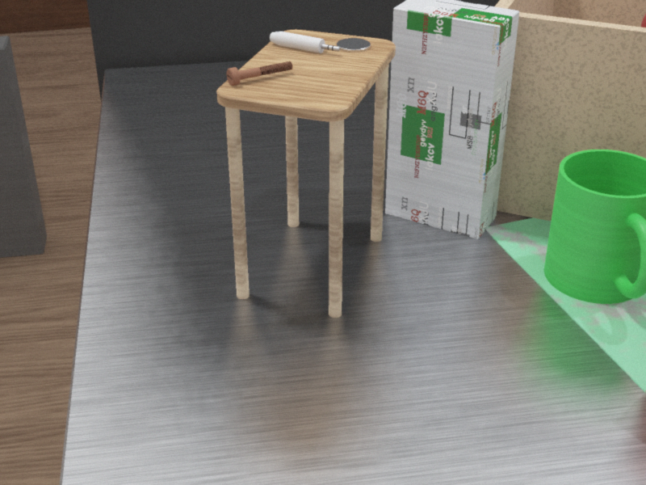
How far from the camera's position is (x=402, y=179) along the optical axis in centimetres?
75.8

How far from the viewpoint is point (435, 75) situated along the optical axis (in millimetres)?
697

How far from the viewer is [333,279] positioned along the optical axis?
2.101ft

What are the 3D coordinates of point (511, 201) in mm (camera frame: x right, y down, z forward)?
(160, -35, 776)

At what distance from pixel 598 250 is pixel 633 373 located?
9.3cm

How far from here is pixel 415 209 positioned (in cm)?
76.5

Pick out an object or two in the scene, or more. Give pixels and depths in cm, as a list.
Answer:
- coin (354, 44): 65.7 cm
- bolt (256, 72): 60.0 cm

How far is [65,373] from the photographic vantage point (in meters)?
2.015

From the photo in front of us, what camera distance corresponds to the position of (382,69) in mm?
635

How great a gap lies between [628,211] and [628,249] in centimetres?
3.2

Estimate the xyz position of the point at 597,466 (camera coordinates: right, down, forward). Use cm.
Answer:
(16.0, 13.1, 53.5)

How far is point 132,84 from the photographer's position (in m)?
1.029

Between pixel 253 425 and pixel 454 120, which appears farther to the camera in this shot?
pixel 454 120

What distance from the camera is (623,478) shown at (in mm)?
527

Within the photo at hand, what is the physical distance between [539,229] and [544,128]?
85mm

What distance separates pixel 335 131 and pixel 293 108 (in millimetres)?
31

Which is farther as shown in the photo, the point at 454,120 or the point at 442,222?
the point at 442,222

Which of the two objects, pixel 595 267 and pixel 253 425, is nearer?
pixel 253 425
